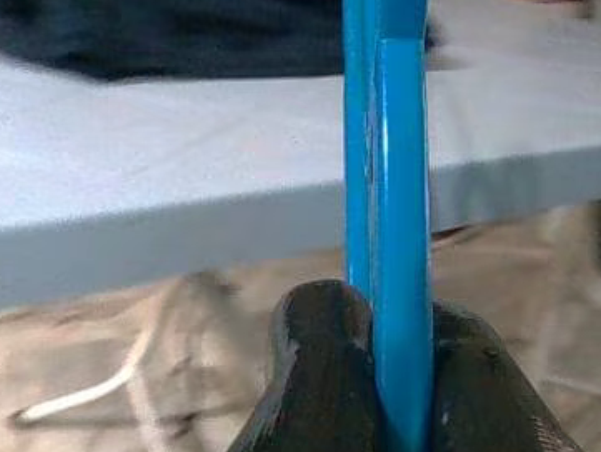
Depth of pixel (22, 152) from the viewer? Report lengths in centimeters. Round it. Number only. 35
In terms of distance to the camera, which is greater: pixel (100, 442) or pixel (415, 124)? pixel (100, 442)
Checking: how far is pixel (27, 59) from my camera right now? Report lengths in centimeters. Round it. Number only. 47
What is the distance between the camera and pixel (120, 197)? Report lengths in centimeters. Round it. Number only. 31
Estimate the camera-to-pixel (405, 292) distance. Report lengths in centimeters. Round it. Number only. 7
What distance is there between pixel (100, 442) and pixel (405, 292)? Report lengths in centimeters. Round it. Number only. 112
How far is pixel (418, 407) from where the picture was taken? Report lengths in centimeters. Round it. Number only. 7
